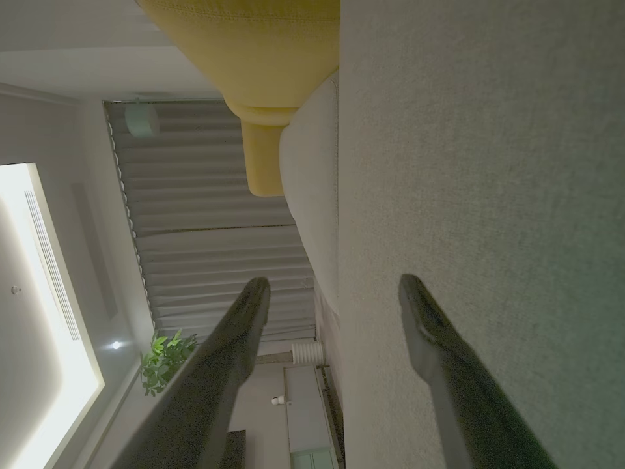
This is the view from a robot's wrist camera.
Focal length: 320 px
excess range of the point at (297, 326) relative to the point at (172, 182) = 2.2 feet
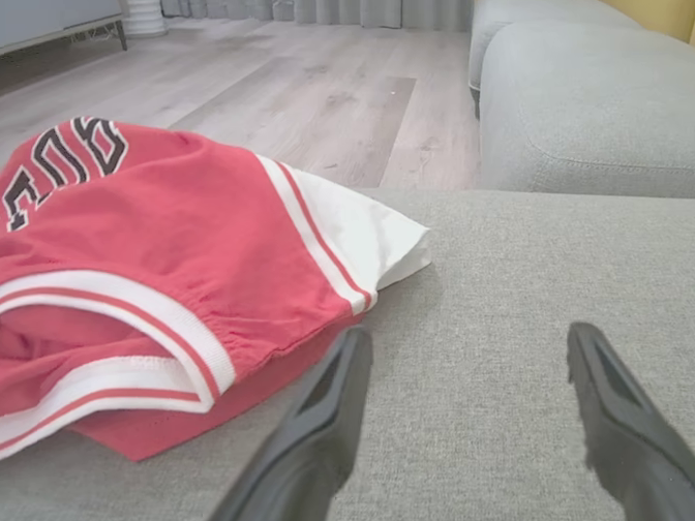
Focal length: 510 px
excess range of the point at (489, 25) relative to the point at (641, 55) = 2.5 feet
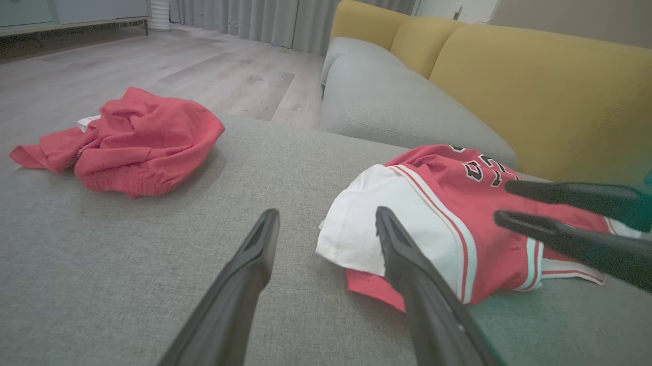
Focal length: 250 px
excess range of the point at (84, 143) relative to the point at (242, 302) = 0.5 feet
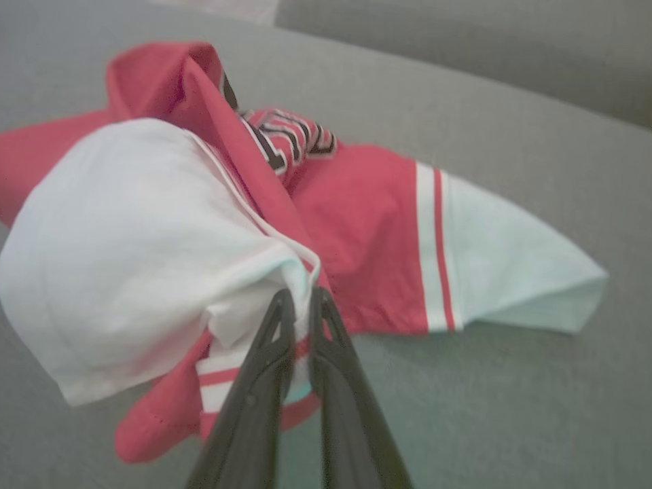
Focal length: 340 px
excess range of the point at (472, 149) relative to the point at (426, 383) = 0.3 feet
